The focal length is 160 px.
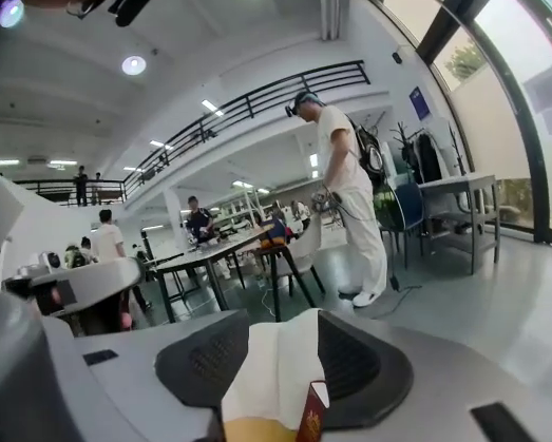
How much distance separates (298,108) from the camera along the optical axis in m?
1.152

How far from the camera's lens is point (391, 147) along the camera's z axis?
97.73 inches

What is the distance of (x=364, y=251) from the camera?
3.423 feet

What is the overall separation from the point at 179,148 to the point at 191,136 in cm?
43.5

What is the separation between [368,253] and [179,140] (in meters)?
4.838

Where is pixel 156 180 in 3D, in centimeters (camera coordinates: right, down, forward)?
(-318.7, -111.0, 367.9)

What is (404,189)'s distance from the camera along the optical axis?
156.4 centimetres

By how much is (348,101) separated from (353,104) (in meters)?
0.102

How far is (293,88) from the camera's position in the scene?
291.7 centimetres

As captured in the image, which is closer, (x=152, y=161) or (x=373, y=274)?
(x=373, y=274)

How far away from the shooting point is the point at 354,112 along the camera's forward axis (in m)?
2.547

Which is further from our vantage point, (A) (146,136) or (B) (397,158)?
(A) (146,136)

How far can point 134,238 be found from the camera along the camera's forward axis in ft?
18.190

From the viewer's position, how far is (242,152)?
3308 millimetres

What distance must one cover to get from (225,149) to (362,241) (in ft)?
10.586

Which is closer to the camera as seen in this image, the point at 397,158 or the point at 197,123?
the point at 397,158

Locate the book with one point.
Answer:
(308,422)

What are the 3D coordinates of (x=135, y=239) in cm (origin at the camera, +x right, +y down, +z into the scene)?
(-606.5, 71.9, 558.2)
